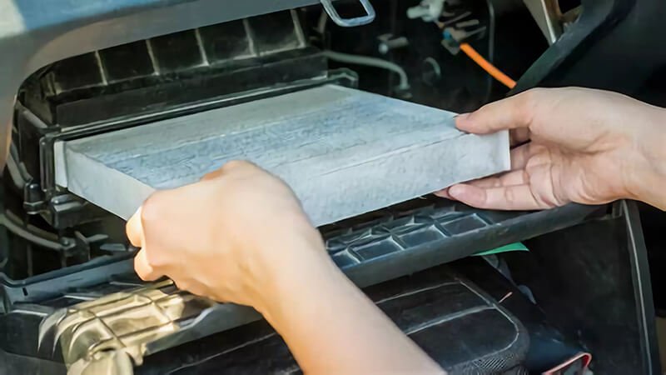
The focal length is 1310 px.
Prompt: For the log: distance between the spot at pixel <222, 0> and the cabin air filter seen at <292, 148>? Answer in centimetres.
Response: Around 9.5 centimetres.

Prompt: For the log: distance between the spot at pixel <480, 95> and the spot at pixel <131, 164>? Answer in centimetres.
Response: Around 31.0 centimetres.

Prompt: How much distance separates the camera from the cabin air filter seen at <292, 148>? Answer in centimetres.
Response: Around 74.8 centimetres.

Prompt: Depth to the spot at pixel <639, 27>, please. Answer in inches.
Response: Around 32.6 inches.

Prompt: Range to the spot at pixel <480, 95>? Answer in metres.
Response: Around 0.947 metres.

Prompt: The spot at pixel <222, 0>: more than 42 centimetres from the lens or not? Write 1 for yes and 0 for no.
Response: 1

